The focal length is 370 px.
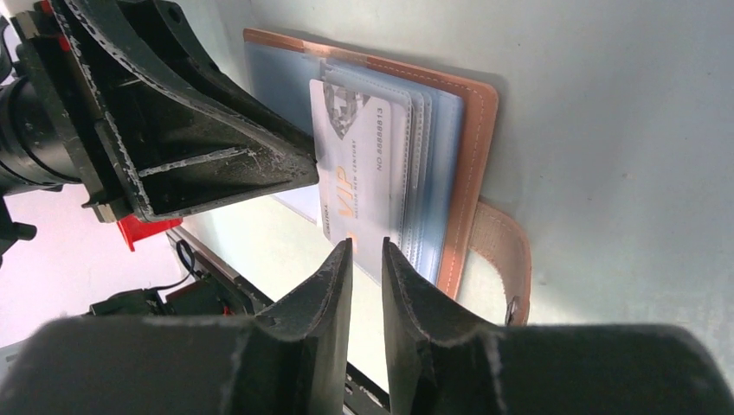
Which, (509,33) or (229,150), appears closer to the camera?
(509,33)

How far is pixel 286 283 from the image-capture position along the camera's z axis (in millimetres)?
323

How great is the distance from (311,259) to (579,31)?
21.4 centimetres

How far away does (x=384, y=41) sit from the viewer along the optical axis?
0.464 feet

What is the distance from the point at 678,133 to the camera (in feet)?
0.28

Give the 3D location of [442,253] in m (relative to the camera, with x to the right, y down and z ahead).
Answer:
(0.029, 0.018, 0.148)

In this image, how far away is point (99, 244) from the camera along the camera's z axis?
2.163 ft

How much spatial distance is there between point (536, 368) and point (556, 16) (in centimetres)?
9.6

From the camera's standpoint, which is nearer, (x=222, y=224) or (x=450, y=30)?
(x=450, y=30)

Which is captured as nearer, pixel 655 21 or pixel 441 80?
pixel 655 21

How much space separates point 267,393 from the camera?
0.130ft

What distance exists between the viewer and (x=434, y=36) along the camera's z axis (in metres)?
0.12

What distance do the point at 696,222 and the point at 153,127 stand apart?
7.90 inches

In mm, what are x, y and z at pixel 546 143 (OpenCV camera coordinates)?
(52, -19, 109)

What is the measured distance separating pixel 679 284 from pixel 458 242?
6.6 centimetres

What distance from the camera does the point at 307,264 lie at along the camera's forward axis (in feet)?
0.89

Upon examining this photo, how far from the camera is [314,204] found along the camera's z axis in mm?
224

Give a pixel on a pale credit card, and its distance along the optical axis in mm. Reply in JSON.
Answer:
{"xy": [355, 164], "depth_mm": 163}
